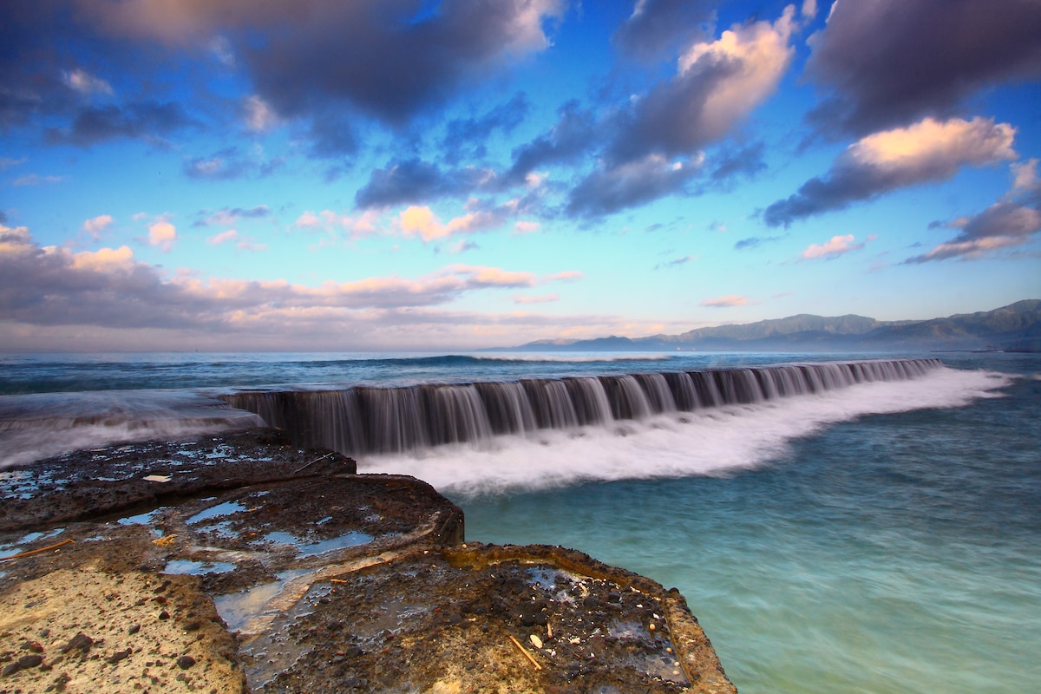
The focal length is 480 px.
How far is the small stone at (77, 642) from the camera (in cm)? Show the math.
Edges: (62, 653), (84, 633)
Actual size ~ 11.7 cm
Size in pixels = sqrt((84 - 62)**2 + (653 - 633)**2) = 30 px
Distance = focal length * actual size / size in pixels = 480 * 11.7 / 30 = 187.2 cm
